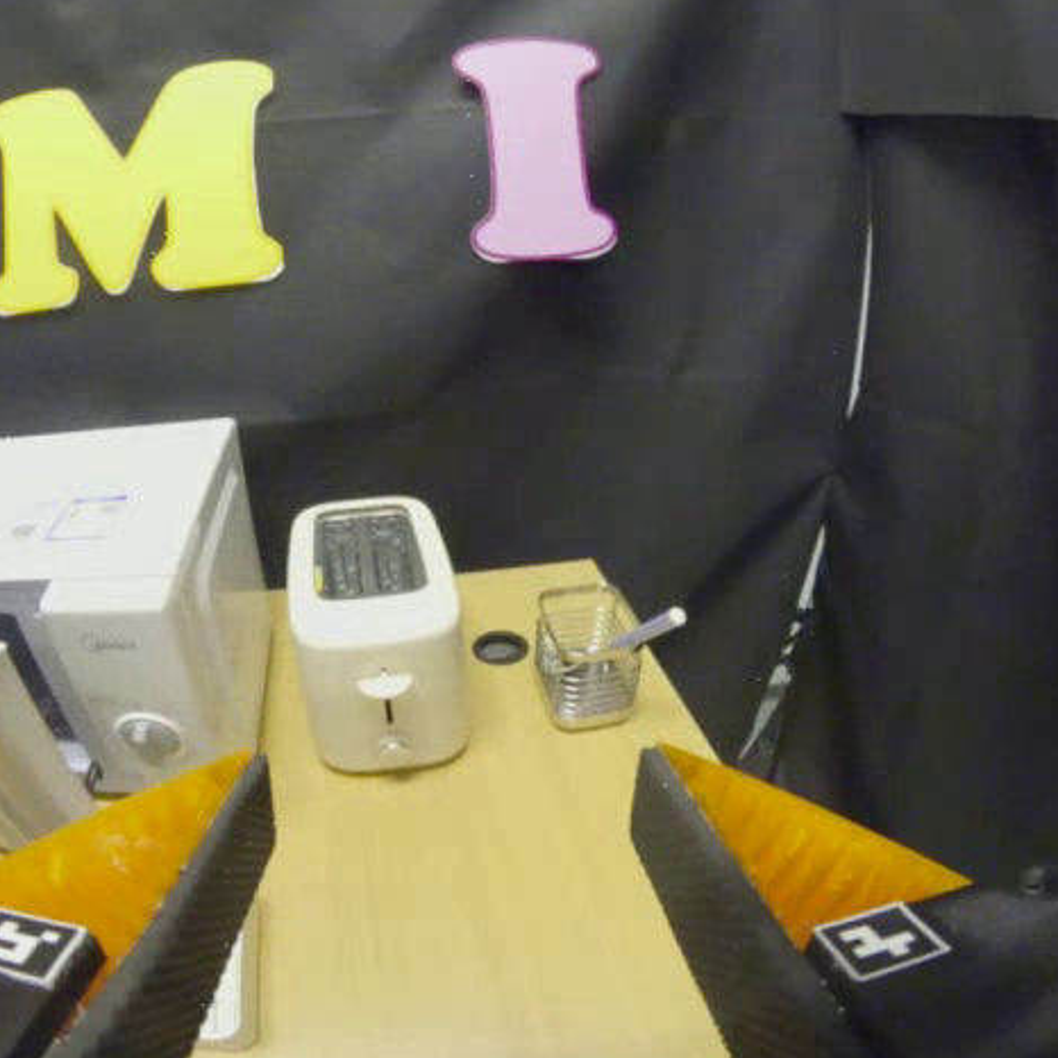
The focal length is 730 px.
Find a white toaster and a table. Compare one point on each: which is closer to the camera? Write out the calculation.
White toaster: pixel (373, 636), depth ≈ 49.8 cm
Table: pixel (437, 986), depth ≈ 34.8 cm
Comparison: 34.8 < 49.8
Answer: table
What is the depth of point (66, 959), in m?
0.061
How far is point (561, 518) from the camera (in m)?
0.927
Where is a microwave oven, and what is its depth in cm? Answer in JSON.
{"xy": [32, 523], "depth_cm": 46.8}
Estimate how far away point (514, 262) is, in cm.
79.8
